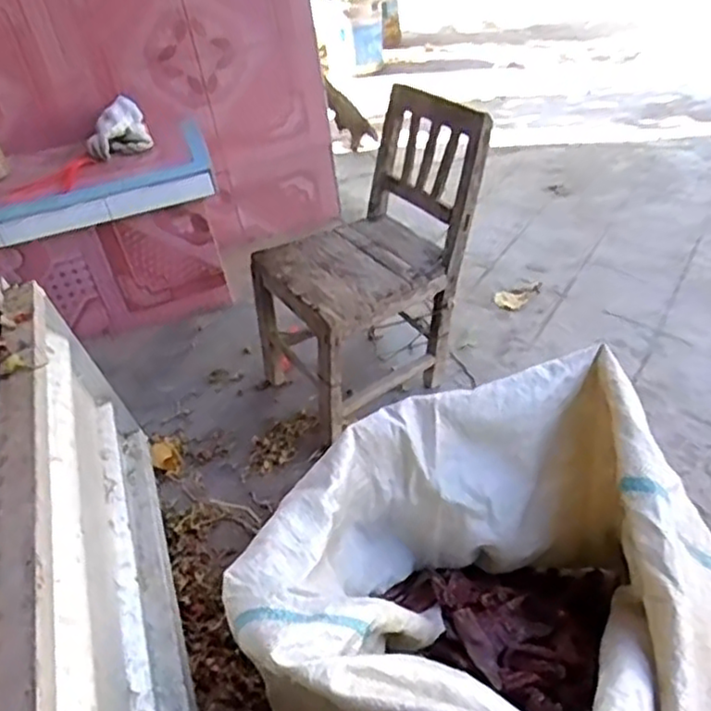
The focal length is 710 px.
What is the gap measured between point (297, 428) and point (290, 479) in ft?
0.414

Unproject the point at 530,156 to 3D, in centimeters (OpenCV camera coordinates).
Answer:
(51.6, -58.8, 210.7)

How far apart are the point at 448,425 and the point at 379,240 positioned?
0.590 metres

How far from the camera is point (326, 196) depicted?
6.563 feet

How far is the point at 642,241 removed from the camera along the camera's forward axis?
188.3 cm

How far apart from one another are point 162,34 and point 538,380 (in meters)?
1.291

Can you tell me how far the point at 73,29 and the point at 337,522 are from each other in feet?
4.556

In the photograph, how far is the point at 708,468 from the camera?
1.288 meters

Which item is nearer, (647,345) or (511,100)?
(647,345)

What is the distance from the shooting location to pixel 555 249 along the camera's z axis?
186.2 cm

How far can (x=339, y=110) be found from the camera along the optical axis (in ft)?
7.588

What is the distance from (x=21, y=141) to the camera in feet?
5.688

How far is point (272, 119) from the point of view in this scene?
6.039 feet

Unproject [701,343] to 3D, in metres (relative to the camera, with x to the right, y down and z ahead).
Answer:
(0.752, -0.027, 1.549)

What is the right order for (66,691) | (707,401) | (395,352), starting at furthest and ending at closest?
(395,352) > (707,401) > (66,691)

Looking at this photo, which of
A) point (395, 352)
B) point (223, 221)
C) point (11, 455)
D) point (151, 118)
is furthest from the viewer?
point (223, 221)

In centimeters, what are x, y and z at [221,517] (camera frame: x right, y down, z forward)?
(-24.8, 30.2, 132.2)

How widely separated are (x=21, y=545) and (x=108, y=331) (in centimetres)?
134.9

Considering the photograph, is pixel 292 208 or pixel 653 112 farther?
pixel 653 112

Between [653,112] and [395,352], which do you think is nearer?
[395,352]

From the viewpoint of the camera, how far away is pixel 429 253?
1.339m

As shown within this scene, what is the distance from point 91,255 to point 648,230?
1.426 metres

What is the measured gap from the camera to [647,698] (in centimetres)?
71.0
